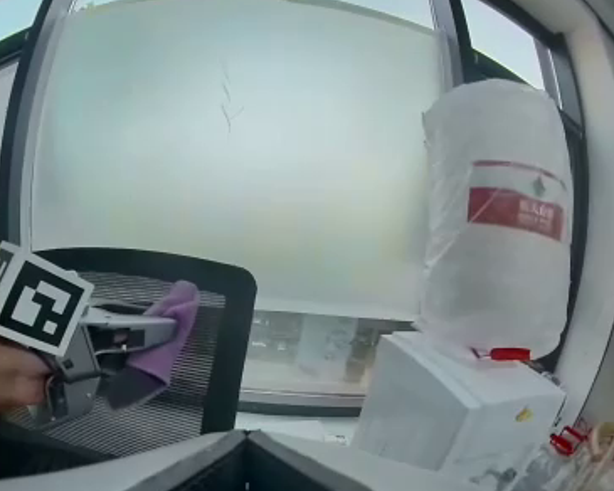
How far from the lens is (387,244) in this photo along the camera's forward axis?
945mm

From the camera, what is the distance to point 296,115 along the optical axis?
0.869 m

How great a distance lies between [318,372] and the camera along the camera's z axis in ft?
3.686

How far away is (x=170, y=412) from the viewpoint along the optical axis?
249mm

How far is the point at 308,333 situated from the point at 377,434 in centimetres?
67.8

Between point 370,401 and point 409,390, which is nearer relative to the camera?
point 409,390

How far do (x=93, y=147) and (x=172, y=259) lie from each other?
80.1 cm

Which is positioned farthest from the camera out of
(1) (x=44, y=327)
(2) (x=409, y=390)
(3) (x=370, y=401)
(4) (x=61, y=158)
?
(4) (x=61, y=158)

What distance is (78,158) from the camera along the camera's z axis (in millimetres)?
715

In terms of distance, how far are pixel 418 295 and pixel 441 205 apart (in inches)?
23.37

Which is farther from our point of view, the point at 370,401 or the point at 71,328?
the point at 370,401

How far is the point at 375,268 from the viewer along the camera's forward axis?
0.938 meters

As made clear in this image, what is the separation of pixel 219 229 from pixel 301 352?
0.683 m

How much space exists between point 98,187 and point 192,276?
76.1cm

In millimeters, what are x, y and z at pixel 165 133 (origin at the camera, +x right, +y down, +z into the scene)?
(-454, -406, 783)

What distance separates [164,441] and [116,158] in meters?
0.912

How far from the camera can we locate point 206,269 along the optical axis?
0.321 metres

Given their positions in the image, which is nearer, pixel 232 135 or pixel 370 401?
pixel 370 401

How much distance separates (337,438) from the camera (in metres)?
0.767

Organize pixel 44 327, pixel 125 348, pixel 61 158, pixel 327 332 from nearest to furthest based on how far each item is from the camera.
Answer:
pixel 44 327 → pixel 125 348 → pixel 61 158 → pixel 327 332

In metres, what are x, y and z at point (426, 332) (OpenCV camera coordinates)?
(0.249, 0.163, 0.492)

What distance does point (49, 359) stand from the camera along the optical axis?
11.9cm

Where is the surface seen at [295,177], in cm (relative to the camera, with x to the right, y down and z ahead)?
(-3.5, -22.8, 87.3)
